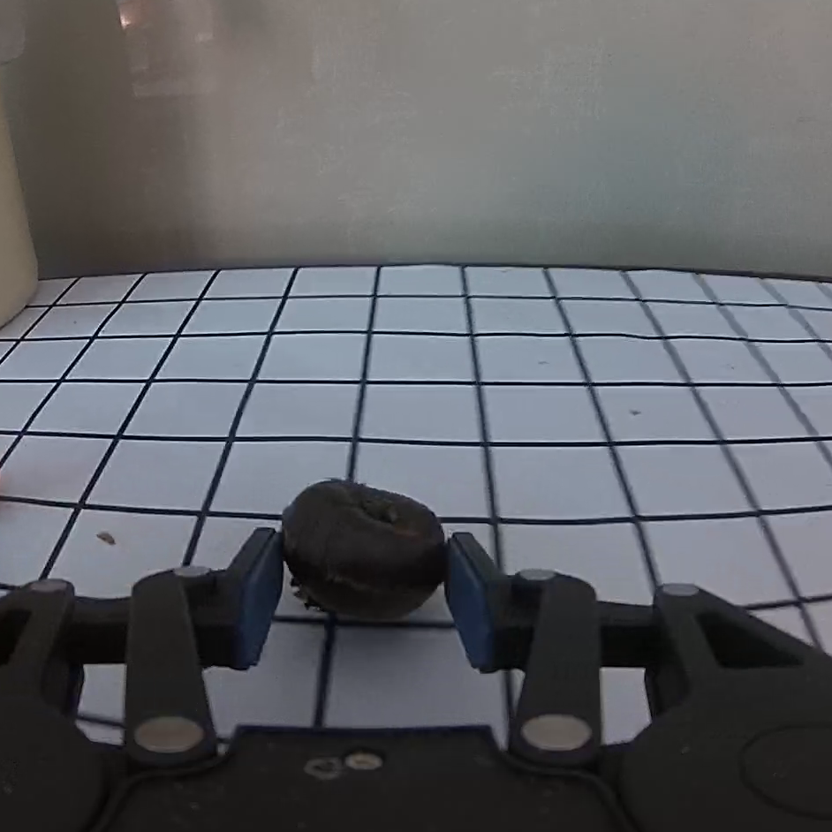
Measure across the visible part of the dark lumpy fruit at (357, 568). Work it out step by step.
True size ≈ 2.9 cm
Edge pixels: (345, 615), (378, 489)
Size in pixels = √((378 − 345)² + (615 − 489)²) = 130 px
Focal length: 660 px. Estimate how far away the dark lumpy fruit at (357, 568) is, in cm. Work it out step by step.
Depth = focal length × true size / size in pixels = 660 × 2.9 / 130 = 14.7 cm
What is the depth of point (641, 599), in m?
0.17
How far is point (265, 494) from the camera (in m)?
0.22
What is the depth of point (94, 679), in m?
0.15
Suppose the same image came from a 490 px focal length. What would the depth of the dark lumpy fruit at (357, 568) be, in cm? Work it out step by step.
Depth = focal length × true size / size in pixels = 490 × 2.9 / 130 = 10.9 cm
